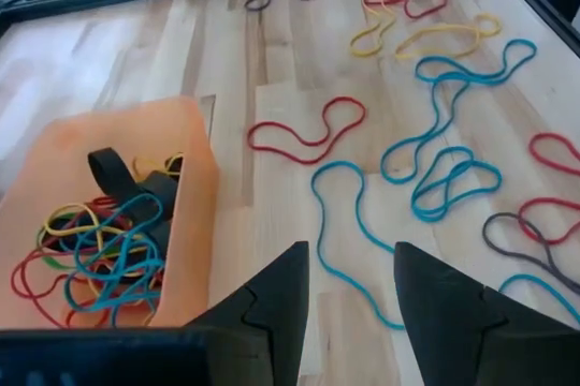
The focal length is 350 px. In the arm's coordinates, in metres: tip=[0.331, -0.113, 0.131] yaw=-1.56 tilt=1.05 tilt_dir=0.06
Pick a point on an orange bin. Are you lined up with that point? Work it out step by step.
Orange bin: pixel (154, 130)
Spot straight below the gripper: (356, 364)
Offset right in the picture: about -0.154 m
Offset up in the picture: about 0.168 m
Picture right, in the arm's axes = (cos(yaw), sin(yaw)) = (cos(-1.56), sin(-1.56)) = (0.011, -1.000)
Picture up, in the arm's axes = (-sin(yaw), cos(yaw)) = (1.000, 0.011)
Move = offset right * picture right + offset up * picture up = -0.154 * (0.011, -1.000) + 0.168 * (1.000, 0.011) = (0.166, 0.156) m
New position = tip + move = (0.331, -0.113) + (0.166, 0.156) = (0.497, 0.043) m
Distance to move = sqrt(0.166^2 + 0.156^2) = 0.228 m
Lined up (within 0.02 m)? 0.228 >= 0.02, so no
